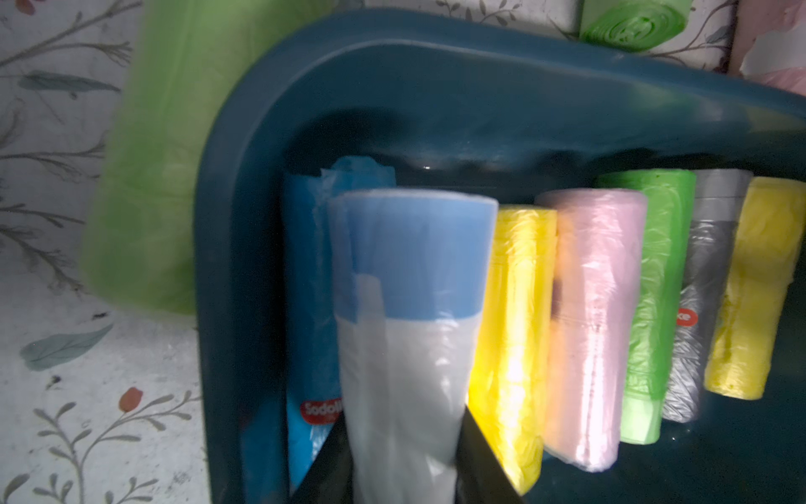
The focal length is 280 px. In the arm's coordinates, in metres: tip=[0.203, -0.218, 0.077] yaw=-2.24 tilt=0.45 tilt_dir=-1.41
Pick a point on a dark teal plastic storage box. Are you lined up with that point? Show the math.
Dark teal plastic storage box: pixel (499, 107)
Where the gripper would land: (403, 410)
Offset right in the image ≈ 0.042 m
Offset up in the image ≈ 0.098 m
Image right, in the arm's axes = (cos(yaw), sin(yaw)) = (cos(-2.24), sin(-2.24)) = (-0.620, -0.784)
Image up, in the arm's axes = (-sin(yaw), cos(yaw)) = (0.784, -0.620)
Move = offset right · image right + offset up · image up = 0.042 · (-0.620, -0.784) + 0.098 · (0.784, -0.620) = (0.051, -0.094) m
Target = tip + move = (0.203, -0.218) + (0.051, -0.094) = (0.254, -0.312) m
Length of the move = √(0.051² + (-0.094)²) = 0.107 m
Lined up (within 0.02 m)? 0.107 ≥ 0.02, so no
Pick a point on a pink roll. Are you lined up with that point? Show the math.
Pink roll: pixel (600, 216)
Where the gripper would land: (403, 410)
Offset right in the image ≈ 0.095 m
Offset up in the image ≈ 0.060 m
Image right, in the arm's axes = (cos(yaw), sin(yaw)) = (cos(-2.24), sin(-2.24)) = (-0.620, -0.784)
Image up, in the arm's axes = (-sin(yaw), cos(yaw)) = (0.784, -0.620)
Move = offset right · image right + offset up · image up = 0.095 · (-0.620, -0.784) + 0.060 · (0.784, -0.620) = (-0.012, -0.112) m
Target = tip + move = (0.203, -0.218) + (-0.012, -0.112) = (0.191, -0.330) m
Length of the move = √((-0.012)² + (-0.112)²) = 0.113 m
Lined up (within 0.02 m)? 0.113 ≥ 0.02, so no
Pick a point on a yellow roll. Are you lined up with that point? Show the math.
Yellow roll: pixel (508, 379)
Where the gripper would land: (403, 410)
Offset right in the image ≈ 0.055 m
Offset up in the image ≈ -0.008 m (as if seen from straight overhead; perspective puts the point's pixel above the landing spot)
Image right, in the arm's axes = (cos(yaw), sin(yaw)) = (cos(-2.24), sin(-2.24)) = (-0.620, -0.784)
Image up, in the arm's axes = (-sin(yaw), cos(yaw)) = (0.784, -0.620)
Move = offset right · image right + offset up · image up = 0.055 · (-0.620, -0.784) + (-0.008) · (0.784, -0.620) = (-0.040, -0.038) m
Target = tip + move = (0.203, -0.218) + (-0.040, -0.038) = (0.163, -0.256) m
Length of the move = √((-0.040)² + (-0.038)²) = 0.055 m
Lined up (within 0.02 m)? 0.055 ≥ 0.02, so no
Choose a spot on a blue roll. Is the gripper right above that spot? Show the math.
Blue roll: pixel (312, 347)
Where the gripper would land: (403, 410)
Offset right in the image ≈ -0.028 m
Offset up in the image ≈ 0.018 m
Image right, in the arm's axes = (cos(yaw), sin(yaw)) = (cos(-2.24), sin(-2.24)) = (-0.620, -0.784)
Image up, in the arm's axes = (-sin(yaw), cos(yaw)) = (0.784, -0.620)
Move = offset right · image right + offset up · image up = -0.028 · (-0.620, -0.784) + 0.018 · (0.784, -0.620) = (0.031, 0.011) m
Target = tip + move = (0.203, -0.218) + (0.031, 0.011) = (0.234, -0.207) m
Length of the move = √(0.031² + 0.011²) = 0.033 m
Lined up (within 0.02 m)? 0.033 ≥ 0.02, so no
